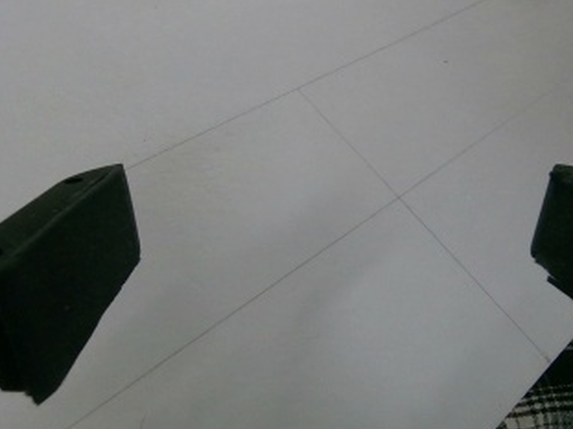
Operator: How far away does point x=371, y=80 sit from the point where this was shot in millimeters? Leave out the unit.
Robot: 256
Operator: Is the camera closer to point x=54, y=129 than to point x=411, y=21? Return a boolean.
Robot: true
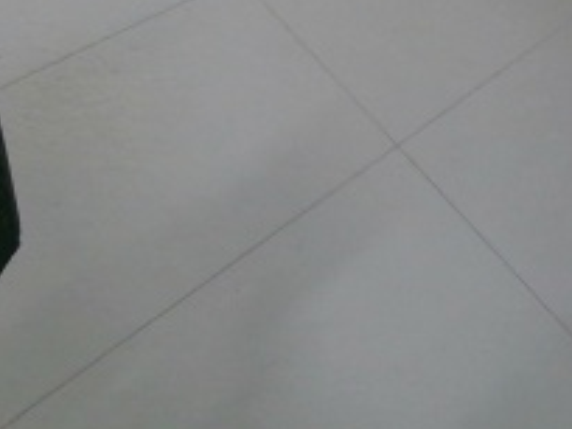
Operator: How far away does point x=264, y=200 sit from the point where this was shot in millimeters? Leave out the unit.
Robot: 198
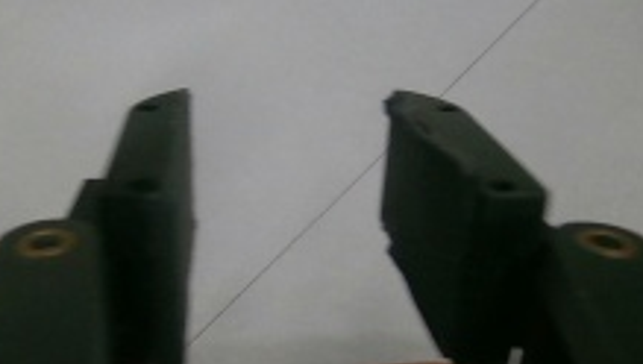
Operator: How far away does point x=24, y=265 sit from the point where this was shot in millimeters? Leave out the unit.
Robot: 71
